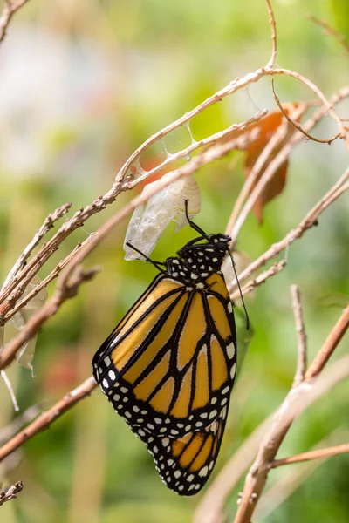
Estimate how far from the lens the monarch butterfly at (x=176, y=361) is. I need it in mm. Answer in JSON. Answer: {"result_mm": 232}
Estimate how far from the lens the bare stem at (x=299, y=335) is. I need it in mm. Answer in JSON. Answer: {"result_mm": 204}
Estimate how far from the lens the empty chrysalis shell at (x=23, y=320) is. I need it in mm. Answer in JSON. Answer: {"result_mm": 201}
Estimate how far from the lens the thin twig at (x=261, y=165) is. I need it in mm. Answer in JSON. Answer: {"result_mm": 230}
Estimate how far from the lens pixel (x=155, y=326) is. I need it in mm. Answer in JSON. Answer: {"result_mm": 222}
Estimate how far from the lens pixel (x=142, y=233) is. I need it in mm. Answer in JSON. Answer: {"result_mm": 201}
